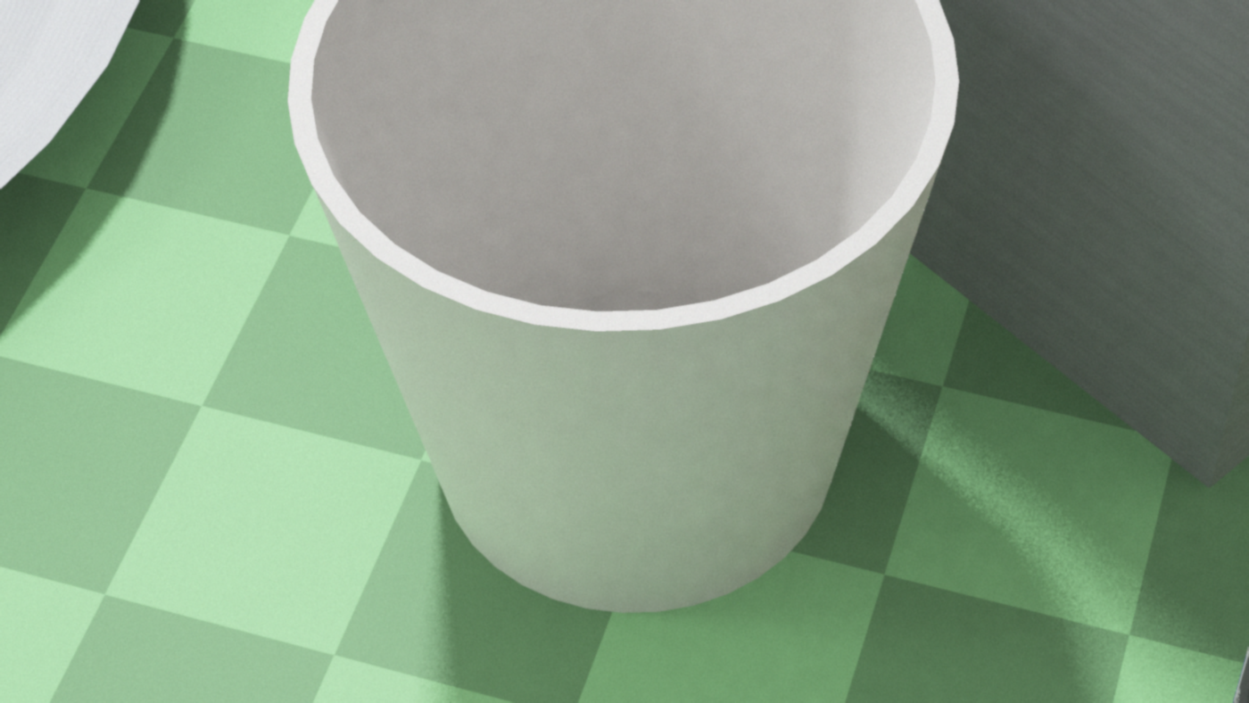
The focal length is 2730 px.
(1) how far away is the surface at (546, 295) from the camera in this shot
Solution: It's about 43.7 cm away.
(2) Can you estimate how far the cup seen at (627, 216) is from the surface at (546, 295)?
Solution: About 1.9 cm.
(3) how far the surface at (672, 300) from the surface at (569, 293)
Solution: ~1.7 cm
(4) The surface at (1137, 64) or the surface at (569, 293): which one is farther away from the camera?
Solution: The surface at (569, 293) is deeper.
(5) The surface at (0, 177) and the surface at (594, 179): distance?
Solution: Roughly 9.7 cm.
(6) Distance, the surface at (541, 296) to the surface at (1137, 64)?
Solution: 10.8 cm or so.
